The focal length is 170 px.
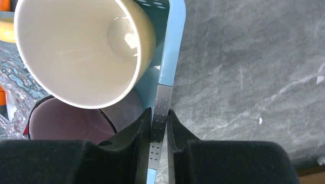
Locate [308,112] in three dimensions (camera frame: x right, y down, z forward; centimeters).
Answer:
(16.5, 2.5, 19.1)

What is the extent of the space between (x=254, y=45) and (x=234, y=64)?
28mm

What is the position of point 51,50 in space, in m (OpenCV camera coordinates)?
(-0.085, -0.030, 0.123)

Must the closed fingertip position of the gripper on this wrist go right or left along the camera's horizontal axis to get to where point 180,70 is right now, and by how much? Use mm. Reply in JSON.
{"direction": "right", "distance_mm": 24}

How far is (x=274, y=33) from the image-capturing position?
172mm

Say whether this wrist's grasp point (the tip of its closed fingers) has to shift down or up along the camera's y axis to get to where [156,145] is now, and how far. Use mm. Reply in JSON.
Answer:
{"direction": "down", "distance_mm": 25}

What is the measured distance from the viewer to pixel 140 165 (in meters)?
0.081

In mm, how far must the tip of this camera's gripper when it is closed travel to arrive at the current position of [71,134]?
89

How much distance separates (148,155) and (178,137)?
0.042 meters

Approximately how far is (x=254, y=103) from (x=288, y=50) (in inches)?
2.63

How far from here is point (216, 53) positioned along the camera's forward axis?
0.613ft

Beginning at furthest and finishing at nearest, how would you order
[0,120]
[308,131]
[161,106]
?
[0,120] → [308,131] → [161,106]

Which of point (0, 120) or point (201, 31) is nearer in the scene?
point (201, 31)

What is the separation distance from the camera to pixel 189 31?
18.5cm

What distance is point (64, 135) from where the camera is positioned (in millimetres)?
161

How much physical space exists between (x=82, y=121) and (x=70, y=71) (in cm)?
5.3

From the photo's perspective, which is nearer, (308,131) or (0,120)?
(308,131)

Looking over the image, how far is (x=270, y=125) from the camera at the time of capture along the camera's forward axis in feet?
0.665

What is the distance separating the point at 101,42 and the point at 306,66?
220 mm

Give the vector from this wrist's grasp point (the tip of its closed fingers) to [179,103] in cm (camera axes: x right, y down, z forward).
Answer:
(2.4, -0.2, 6.4)

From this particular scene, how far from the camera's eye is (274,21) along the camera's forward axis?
16.8 cm

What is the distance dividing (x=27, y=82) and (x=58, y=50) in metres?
0.142

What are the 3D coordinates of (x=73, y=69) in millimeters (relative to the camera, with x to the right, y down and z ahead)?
(-74, -18, 132)

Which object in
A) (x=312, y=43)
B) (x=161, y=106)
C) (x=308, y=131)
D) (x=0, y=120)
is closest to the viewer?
(x=161, y=106)

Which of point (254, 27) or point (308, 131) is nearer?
point (254, 27)

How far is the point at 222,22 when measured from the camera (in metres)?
0.176

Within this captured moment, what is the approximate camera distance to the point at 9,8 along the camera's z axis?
0.635 feet
